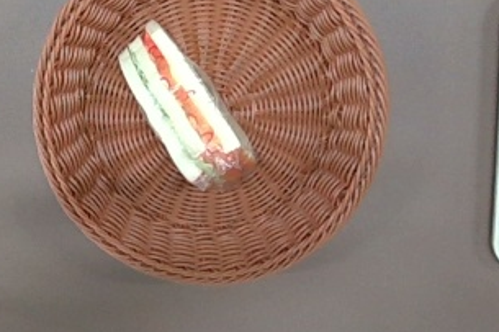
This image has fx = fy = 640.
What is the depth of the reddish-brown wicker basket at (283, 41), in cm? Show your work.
Real size ~ 28.9 cm
Edges: (35, 106), (386, 106)
Size in the image = 386 - 35 = 351 px
Distance = focal length * real size / size in the image = 640 * 28.9 / 351 = 52.7 cm
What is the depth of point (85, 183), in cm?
56.3
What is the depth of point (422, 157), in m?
0.589
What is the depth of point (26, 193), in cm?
60.0
